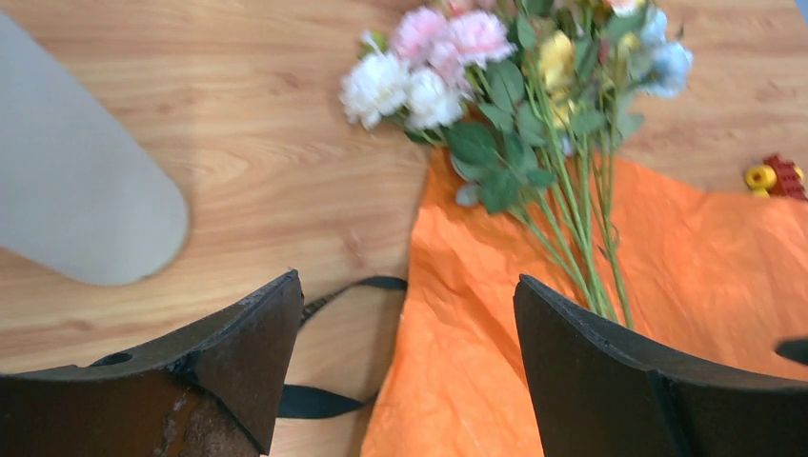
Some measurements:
Question: If a card slides sideways across the lens and the pink bloom at pixel [422, 26] is still visible after the yellow bloom at pixel [556, 51] is hidden, which side did the card come from, right or left?
Answer: right

Question: Tapping the pink bloom at pixel [422, 26] on its right side as the camera sees it: will that move the pink bloom at pixel [422, 26] away from the yellow bloom at pixel [556, 51]?
Answer: yes

